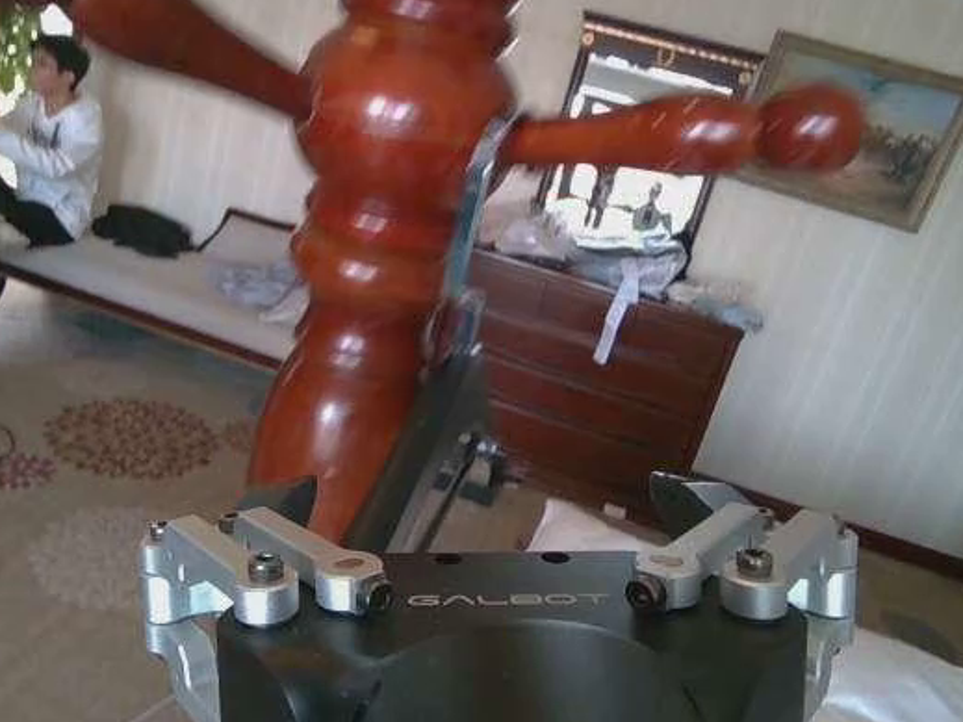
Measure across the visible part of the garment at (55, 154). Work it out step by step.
True size ≈ 51.0 cm
Edges: (23, 199), (94, 101)
Size in pixels = √((94 - 23)² + (199 - 101)²) = 121 px
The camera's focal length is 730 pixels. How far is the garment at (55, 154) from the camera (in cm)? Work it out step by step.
Distance from the camera = focal length · true size / size in pixels = 730 · 51.0 / 121 = 307.7 cm
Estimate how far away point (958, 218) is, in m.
2.978
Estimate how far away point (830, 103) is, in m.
0.216
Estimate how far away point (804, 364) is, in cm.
323.2
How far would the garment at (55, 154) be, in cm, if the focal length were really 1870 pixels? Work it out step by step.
Distance from the camera = focal length · true size / size in pixels = 1870 · 51.0 / 121 = 788.2 cm
